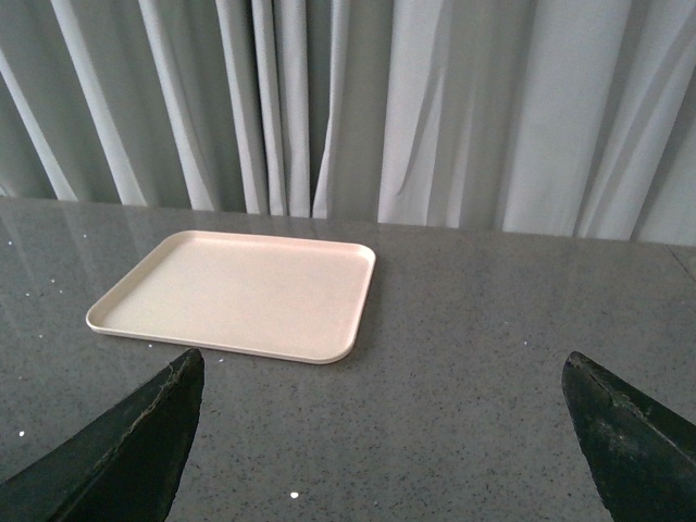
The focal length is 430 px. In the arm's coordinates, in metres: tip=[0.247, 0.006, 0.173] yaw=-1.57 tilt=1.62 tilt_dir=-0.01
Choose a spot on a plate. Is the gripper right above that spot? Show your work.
Plate: pixel (233, 294)
Where the gripper would land: below the image
Gap right in the image ≈ -0.152 m
Gap up in the image ≈ 0.374 m
Image right, in the arm's axes = (cos(yaw), sin(yaw)) = (cos(-1.57), sin(-1.57)) = (0.001, -1.000)
Image up, in the arm's axes = (-sin(yaw), cos(yaw)) = (1.000, 0.001)
Move = gap right · image right + gap up · image up = -0.152 · (0.001, -1.000) + 0.374 · (1.000, 0.001) = (0.374, 0.152) m
New position = tip + move = (0.247, 0.006) + (0.374, 0.152) = (0.621, 0.158) m
Distance to move = √(0.374² + 0.152²) = 0.404 m
Lined up (within 0.02 m)? 0.404 ≥ 0.02, so no
